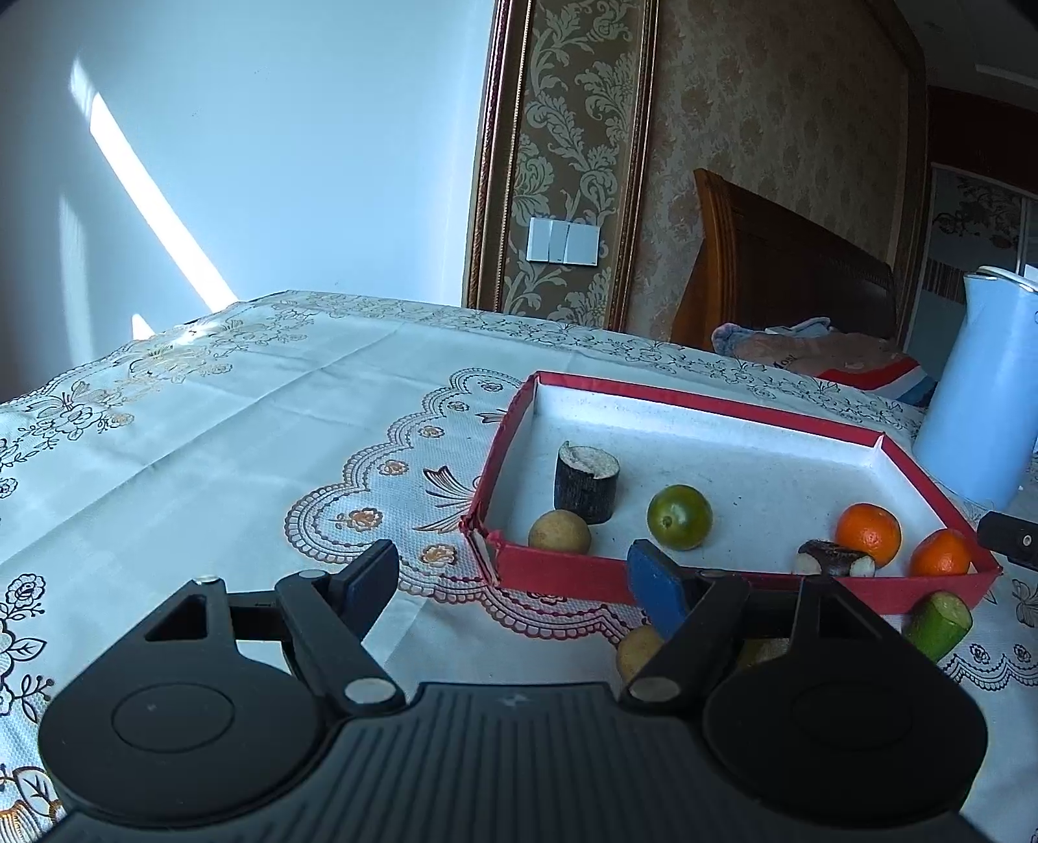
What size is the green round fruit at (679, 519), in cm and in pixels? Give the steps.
True span ≈ 3.3 cm
Edges: (679, 484), (679, 550)
Span in pixels = 550 - 484 = 66 px
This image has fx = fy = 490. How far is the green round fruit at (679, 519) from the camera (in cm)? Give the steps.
Distance from the camera = focal length * true span / span in pixels = 490 * 3.3 / 66 = 24.5 cm
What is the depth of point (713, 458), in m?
0.332
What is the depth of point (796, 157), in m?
1.290
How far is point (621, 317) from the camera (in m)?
1.113
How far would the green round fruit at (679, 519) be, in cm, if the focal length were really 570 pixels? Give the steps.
Distance from the camera = focal length * true span / span in pixels = 570 * 3.3 / 66 = 28.5 cm
